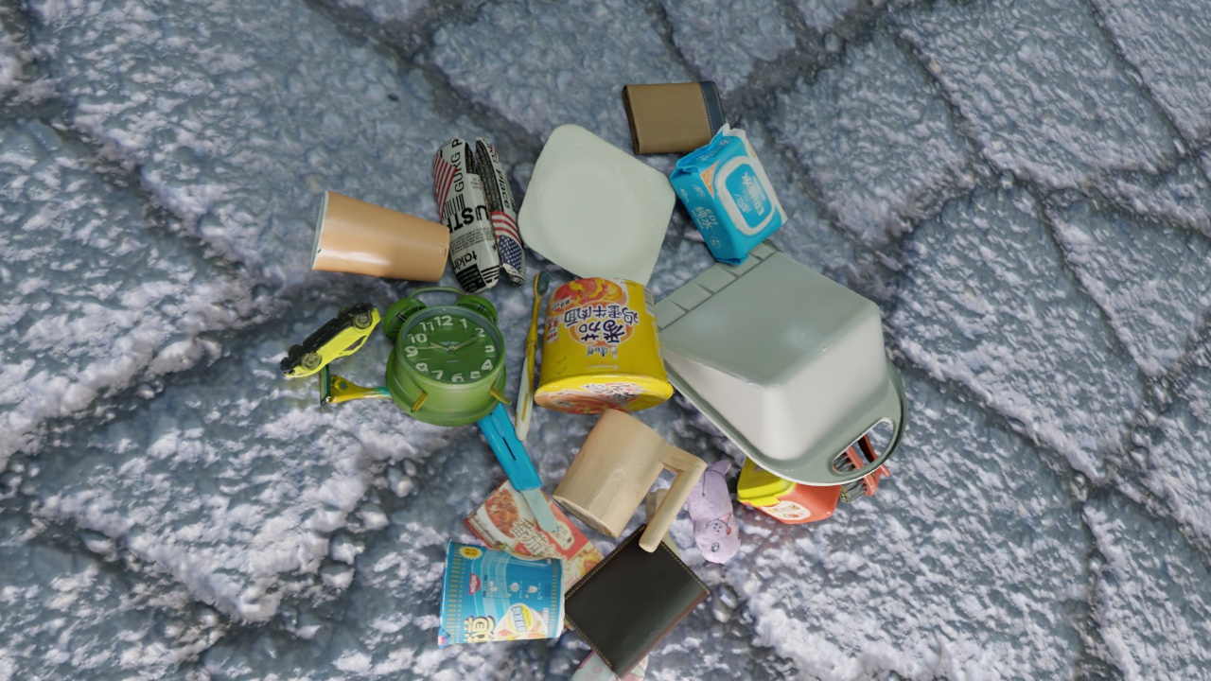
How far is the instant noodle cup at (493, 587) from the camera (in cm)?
79.8
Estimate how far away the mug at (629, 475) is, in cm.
86.4
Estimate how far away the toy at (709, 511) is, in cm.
92.5
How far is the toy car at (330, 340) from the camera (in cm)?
82.9
